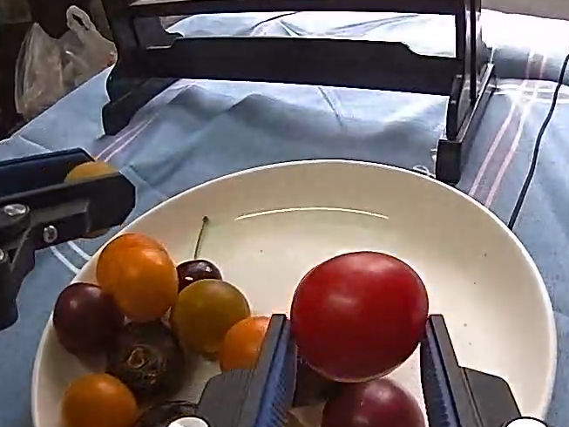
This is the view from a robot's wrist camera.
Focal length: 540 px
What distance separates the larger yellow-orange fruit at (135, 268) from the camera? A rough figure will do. 24 cm
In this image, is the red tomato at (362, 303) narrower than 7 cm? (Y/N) Y
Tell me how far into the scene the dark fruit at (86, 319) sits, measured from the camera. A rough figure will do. 24 cm
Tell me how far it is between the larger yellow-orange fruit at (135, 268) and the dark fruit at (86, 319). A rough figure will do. 4 cm
